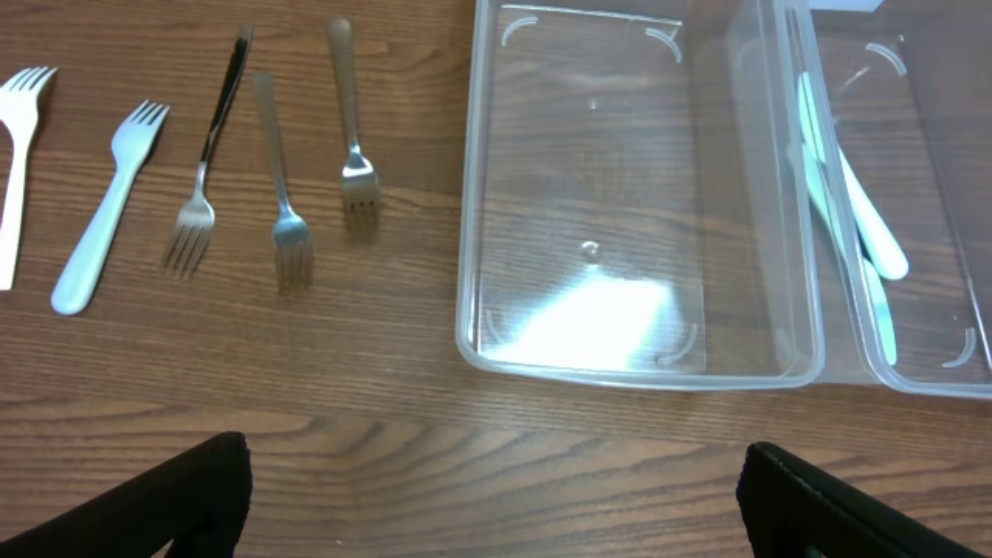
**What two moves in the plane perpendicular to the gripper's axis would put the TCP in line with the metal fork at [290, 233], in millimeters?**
Left 141 mm, down 50 mm.

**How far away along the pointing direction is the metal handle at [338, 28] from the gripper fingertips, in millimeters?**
Roughly 366 mm.

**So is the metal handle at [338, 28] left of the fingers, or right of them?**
Left.

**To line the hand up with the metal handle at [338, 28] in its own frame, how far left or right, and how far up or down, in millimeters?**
Left 124 mm, up 77 mm.

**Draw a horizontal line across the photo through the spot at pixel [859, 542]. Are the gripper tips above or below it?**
Above.

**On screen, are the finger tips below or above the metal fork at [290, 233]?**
Below.

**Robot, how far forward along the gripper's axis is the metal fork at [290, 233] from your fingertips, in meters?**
Roughly 0.250 m.

